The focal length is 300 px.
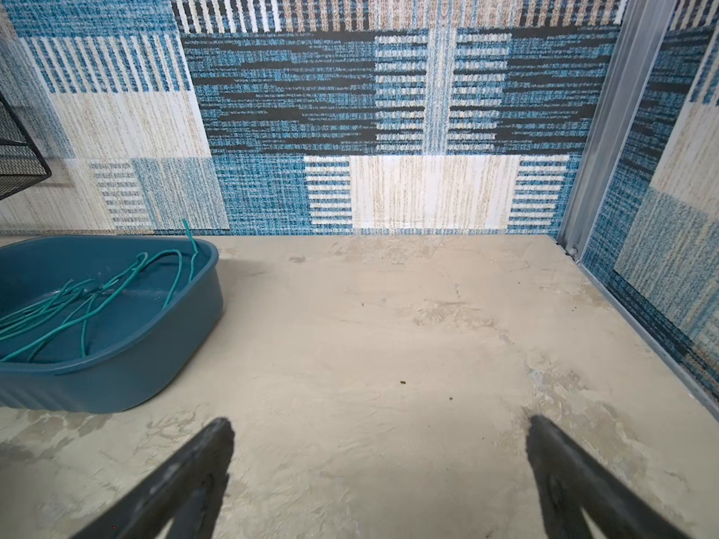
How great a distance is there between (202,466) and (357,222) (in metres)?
0.445

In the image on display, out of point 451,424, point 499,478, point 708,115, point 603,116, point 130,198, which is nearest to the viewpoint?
point 499,478

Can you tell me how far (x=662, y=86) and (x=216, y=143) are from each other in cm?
57.7

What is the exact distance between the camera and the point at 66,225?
55.9 cm

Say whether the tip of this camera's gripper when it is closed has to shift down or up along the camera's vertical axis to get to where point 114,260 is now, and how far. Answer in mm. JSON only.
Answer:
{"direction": "up", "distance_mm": 59}

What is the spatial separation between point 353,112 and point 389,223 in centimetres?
16.5

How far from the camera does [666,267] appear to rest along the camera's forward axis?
31.6 centimetres

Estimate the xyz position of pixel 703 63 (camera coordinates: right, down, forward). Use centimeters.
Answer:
(33.8, -19.0, 27.2)

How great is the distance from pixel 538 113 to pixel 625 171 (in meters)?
0.134

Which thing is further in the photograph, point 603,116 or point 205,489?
point 603,116

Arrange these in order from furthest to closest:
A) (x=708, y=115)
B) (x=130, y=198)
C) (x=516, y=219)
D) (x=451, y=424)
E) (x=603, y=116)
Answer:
(x=130, y=198) > (x=516, y=219) > (x=603, y=116) > (x=708, y=115) > (x=451, y=424)

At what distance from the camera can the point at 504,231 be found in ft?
1.603

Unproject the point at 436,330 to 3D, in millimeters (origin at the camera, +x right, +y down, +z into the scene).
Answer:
(78, 58, 302)

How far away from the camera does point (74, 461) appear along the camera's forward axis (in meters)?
0.224

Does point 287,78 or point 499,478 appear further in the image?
point 287,78

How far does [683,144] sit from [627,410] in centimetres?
27.3

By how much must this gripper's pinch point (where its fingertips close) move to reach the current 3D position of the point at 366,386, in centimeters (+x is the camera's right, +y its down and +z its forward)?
(0.1, 4.2, 16.1)

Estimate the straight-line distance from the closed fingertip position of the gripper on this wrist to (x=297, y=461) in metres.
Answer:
0.146

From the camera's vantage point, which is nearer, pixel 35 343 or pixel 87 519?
pixel 87 519

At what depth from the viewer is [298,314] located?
13.12 inches

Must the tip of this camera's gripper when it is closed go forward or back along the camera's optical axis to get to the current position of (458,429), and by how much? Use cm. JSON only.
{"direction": "forward", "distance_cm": 12.6}

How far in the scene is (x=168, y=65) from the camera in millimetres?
426

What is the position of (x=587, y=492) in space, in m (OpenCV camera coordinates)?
(0.052, 0.048, 0.066)

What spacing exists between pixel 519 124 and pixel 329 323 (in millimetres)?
366

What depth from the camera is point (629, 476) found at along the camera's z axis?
0.612ft

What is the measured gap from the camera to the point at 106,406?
238 mm

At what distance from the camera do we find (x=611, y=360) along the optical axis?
0.848 ft
